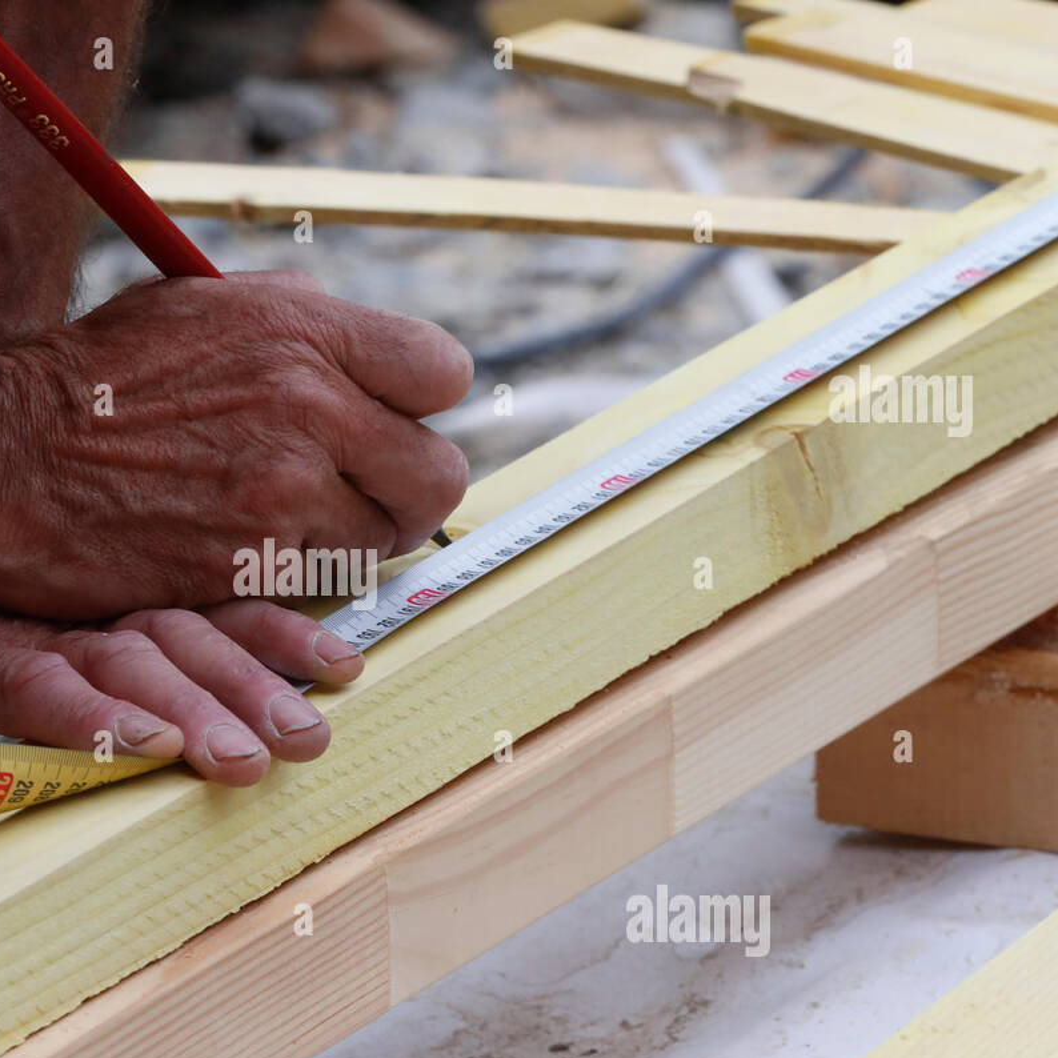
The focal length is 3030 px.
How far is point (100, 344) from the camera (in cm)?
89.6
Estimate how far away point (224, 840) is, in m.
0.814
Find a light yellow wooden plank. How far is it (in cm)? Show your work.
Pixel: (520, 208)
Endpoints: (125, 167), (944, 215)
Size in the image = sqrt((944 - 125)**2 + (215 - 167)**2) = 820 px
True size ~ 34.8 cm
Distance from the camera = focal length * true size / size in the image = 3030 * 34.8 / 820 = 128.6 cm
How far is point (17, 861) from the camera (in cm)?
78.3
